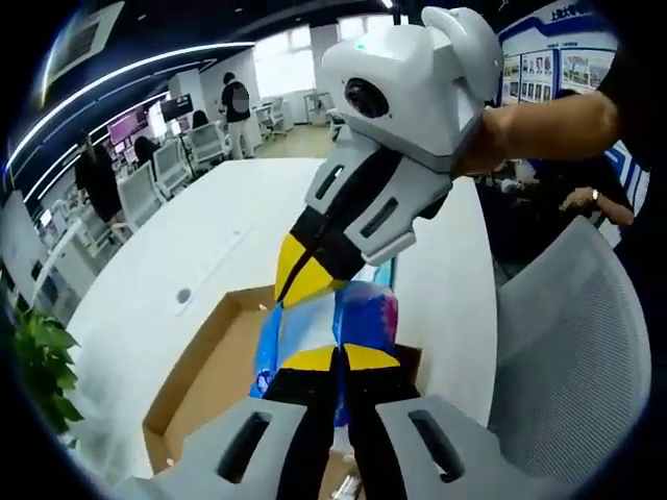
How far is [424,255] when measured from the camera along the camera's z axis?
413mm

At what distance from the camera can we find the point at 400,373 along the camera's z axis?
0.242 ft

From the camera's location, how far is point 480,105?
7.1 cm

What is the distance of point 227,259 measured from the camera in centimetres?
45.1

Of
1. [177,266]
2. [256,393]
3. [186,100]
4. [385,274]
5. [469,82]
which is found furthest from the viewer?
[186,100]

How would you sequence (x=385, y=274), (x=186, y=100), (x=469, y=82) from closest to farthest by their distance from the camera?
(x=469, y=82)
(x=385, y=274)
(x=186, y=100)

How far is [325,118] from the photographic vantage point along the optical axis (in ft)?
14.086

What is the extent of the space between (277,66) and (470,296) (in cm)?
585.8

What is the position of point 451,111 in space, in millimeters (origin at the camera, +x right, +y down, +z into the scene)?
(43, -53, 66)

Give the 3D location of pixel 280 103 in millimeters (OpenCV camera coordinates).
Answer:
(-1333, -3173, 3967)

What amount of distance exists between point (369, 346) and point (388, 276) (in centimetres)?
23.2

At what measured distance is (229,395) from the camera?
0.221 meters

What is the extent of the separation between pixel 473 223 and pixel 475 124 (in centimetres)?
47.0

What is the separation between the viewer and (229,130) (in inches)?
109.44

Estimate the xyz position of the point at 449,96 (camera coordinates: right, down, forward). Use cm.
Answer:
(4.1, -5.7, 6.1)

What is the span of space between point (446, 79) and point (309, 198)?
107mm

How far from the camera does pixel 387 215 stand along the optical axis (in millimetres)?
116

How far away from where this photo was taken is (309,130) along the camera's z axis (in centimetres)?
422.3

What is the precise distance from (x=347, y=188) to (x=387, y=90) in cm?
6.9

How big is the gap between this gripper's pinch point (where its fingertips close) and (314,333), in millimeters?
14

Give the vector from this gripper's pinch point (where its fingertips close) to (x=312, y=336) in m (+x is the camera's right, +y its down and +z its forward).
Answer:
(-0.015, 0.004, 0.001)

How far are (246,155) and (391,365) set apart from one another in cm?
406.2

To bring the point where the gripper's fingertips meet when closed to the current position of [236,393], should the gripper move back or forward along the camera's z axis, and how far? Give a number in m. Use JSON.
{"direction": "forward", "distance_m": 0.100}

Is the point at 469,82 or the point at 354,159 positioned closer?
the point at 469,82

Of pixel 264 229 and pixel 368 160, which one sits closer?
pixel 368 160

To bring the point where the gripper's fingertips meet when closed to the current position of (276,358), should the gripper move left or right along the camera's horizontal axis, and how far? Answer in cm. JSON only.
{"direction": "left", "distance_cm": 3.8}
